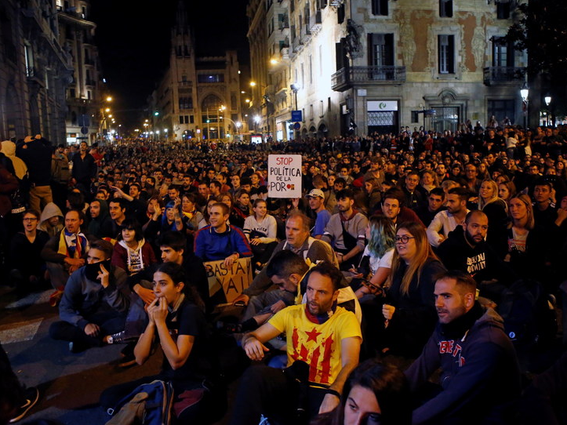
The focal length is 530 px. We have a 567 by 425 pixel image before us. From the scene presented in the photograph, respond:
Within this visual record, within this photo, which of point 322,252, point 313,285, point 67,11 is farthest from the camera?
point 67,11

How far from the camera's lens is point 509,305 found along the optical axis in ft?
17.6

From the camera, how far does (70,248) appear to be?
25.6ft

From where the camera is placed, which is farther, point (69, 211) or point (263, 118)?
point (263, 118)

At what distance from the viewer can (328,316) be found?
3.99 m

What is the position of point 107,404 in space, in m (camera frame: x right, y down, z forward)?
(-1.42, 1.55, 4.27)

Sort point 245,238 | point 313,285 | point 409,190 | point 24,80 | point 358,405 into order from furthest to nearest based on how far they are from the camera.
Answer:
point 24,80 > point 409,190 > point 245,238 > point 313,285 > point 358,405

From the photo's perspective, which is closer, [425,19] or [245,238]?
[245,238]

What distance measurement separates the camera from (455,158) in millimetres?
16932

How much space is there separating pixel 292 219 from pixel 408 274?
1705 mm

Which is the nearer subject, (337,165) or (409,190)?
(409,190)

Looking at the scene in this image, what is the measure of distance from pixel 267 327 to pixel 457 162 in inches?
456

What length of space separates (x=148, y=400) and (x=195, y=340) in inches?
25.2

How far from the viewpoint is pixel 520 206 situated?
6406 mm

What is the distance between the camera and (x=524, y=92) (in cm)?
2915

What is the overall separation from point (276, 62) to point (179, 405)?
57972 millimetres

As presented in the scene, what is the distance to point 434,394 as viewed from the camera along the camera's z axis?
12.0ft

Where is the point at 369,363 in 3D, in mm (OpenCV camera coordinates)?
(453, 793, 2753)

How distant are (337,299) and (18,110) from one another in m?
30.1

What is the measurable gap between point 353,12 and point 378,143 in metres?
12.0

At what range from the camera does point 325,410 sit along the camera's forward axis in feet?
11.2

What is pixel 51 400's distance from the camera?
497 cm

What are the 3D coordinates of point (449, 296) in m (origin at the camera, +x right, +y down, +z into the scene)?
(1.14, 0.57, 3.58)
